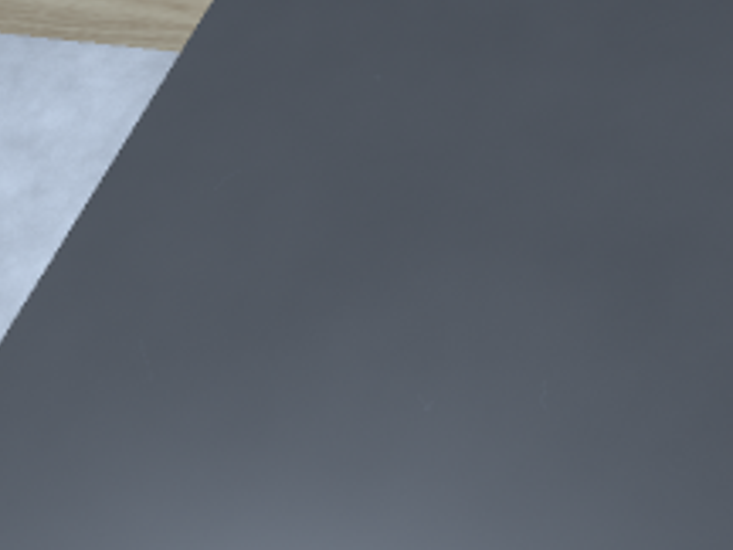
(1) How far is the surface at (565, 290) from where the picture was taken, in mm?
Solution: 292 mm.
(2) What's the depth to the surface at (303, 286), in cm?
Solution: 31.8 cm.
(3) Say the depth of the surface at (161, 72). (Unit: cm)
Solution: 168.5 cm.
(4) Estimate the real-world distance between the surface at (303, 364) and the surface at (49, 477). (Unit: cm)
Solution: 6.0 cm.
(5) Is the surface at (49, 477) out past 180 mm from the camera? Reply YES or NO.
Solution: YES.
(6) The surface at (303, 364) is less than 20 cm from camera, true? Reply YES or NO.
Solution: NO.
